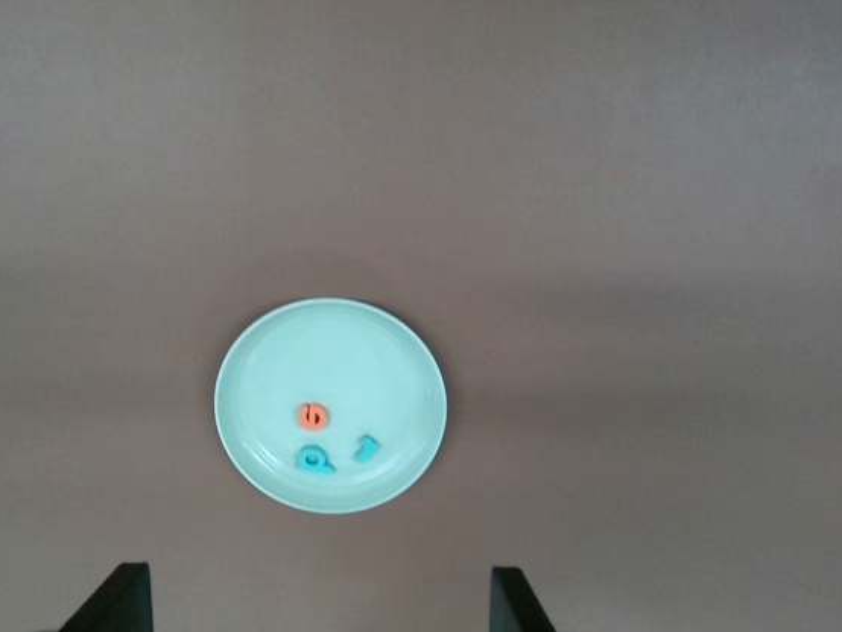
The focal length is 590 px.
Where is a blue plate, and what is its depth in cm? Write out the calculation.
Location: (329, 401)
Endpoints: (215, 406), (446, 406)
Size in the image = 446 - 215 = 231 px
Actual size ≈ 19.8 cm
Distance = focal length × actual size / size in the image = 590 × 19.8 / 231 = 50.6 cm
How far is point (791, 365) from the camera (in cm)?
51.0
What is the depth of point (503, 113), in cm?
45.0
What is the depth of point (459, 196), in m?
0.470
